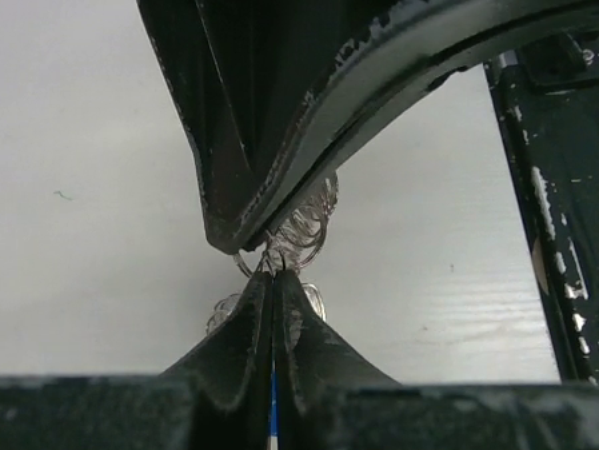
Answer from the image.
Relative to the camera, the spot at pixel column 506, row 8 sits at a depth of 6.8 centimetres.
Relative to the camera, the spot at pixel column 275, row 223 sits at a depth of 13.9 centimetres.
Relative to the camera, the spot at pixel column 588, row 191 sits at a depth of 30.9 centimetres.
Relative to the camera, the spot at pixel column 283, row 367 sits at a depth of 8.3 centimetres.
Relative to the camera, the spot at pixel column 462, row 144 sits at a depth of 33.6 centimetres.
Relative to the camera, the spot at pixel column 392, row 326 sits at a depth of 29.8 centimetres.
